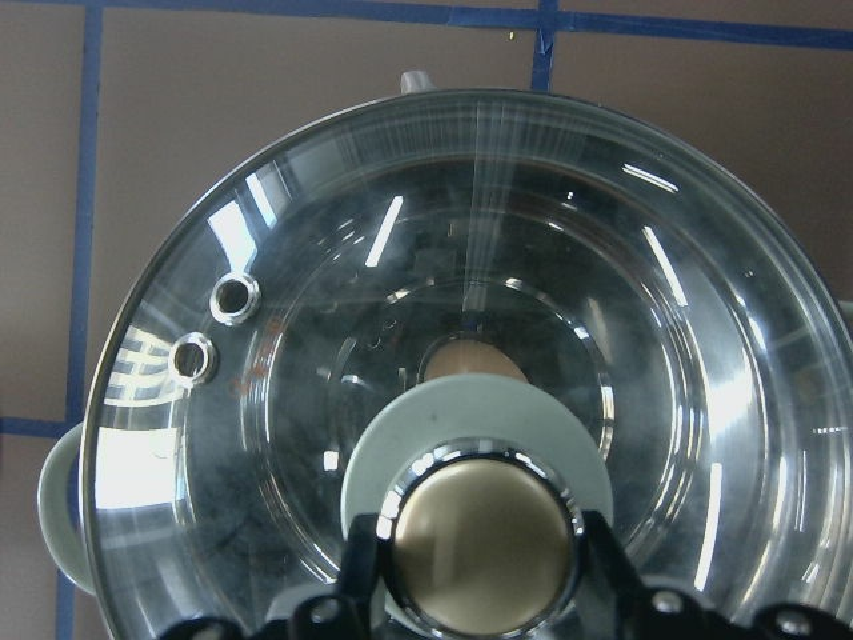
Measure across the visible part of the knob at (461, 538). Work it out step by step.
True size ≈ 4.2 cm
Opposite edges: (388, 538), (575, 538)
Size in the image = 575 − 388 = 187 px
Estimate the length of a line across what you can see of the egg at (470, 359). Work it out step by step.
True size ≈ 3.7 cm
Opposite edges: (430, 359), (512, 360)
Size in the image = √((512 − 430)² + (360 − 359)²) = 82 px
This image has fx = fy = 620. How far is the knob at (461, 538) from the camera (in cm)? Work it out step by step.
Depth = focal length × true size / size in the image = 620 × 4.2 / 187 = 13.9 cm
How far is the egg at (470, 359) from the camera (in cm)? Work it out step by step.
Depth = focal length × true size / size in the image = 620 × 3.7 / 82 = 28.0 cm
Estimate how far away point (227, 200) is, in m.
0.20
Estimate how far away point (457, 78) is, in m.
0.32
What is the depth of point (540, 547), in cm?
13.5
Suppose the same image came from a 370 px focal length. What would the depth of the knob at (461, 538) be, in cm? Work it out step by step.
Depth = focal length × true size / size in the image = 370 × 4.2 / 187 = 8.3 cm
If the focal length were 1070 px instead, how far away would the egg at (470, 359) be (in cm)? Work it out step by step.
Depth = focal length × true size / size in the image = 1070 × 3.7 / 82 = 48.3 cm
